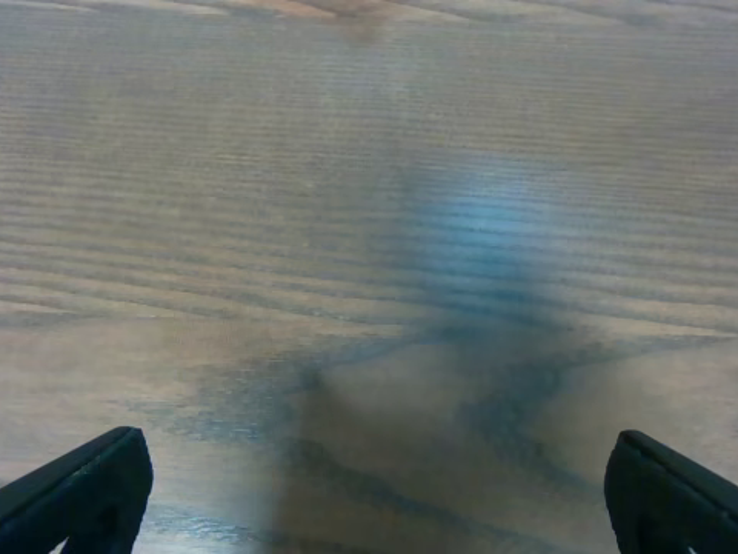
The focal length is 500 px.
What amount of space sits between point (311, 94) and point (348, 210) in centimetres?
7.2

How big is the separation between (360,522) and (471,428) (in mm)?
50

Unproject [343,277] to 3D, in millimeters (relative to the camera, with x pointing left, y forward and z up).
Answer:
(10, 207, 0)

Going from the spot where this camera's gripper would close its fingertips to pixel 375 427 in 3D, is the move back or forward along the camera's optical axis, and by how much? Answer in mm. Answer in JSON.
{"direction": "forward", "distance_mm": 86}

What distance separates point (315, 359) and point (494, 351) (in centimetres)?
6.9

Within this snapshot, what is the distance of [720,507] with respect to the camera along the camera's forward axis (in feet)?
0.21

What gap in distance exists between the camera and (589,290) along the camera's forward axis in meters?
0.20

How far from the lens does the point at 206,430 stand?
0.595ft

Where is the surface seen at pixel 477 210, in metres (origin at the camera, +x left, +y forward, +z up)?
(-0.048, 0.220, 0.030)

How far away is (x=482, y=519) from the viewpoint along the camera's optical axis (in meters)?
0.17

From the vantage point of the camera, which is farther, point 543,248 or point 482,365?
point 543,248

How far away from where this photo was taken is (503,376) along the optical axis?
7.41 inches

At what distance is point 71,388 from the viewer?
18.9cm

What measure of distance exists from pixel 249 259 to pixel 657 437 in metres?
0.17

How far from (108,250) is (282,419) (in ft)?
0.35

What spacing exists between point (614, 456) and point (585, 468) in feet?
0.30

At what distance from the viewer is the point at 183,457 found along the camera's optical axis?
17.8cm

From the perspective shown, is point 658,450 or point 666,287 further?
point 666,287

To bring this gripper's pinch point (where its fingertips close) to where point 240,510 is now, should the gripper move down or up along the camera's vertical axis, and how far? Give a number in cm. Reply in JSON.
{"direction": "down", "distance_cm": 4.5}

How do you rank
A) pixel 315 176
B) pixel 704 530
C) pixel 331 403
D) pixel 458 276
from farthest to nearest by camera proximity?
pixel 315 176 > pixel 458 276 > pixel 331 403 > pixel 704 530

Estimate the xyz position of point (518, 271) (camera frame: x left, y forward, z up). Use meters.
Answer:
(-0.062, 0.207, 0.002)

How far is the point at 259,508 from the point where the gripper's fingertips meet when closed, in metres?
0.10

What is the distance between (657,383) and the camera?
0.19 meters

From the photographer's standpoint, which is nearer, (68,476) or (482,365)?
(68,476)

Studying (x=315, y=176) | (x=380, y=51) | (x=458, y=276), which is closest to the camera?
(x=458, y=276)

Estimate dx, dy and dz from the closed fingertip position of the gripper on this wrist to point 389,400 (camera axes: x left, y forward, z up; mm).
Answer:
(-8, 90, -12)

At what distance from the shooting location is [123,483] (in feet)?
0.29
